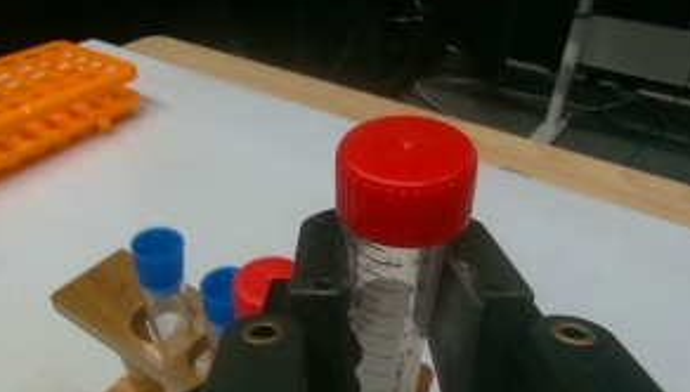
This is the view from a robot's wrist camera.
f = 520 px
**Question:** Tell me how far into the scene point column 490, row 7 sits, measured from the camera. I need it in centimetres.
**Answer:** 176.0 centimetres, roughly.

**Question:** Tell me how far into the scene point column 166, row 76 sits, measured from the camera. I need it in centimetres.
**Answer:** 57.4 centimetres, roughly.

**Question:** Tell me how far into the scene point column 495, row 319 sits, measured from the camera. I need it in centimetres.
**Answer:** 7.3 centimetres, roughly.

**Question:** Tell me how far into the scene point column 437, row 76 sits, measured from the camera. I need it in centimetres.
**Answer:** 215.8 centimetres, roughly.

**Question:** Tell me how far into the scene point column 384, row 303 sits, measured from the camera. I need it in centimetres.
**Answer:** 8.1 centimetres, roughly.

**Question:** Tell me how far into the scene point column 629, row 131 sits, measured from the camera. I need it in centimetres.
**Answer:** 179.0 centimetres, roughly.

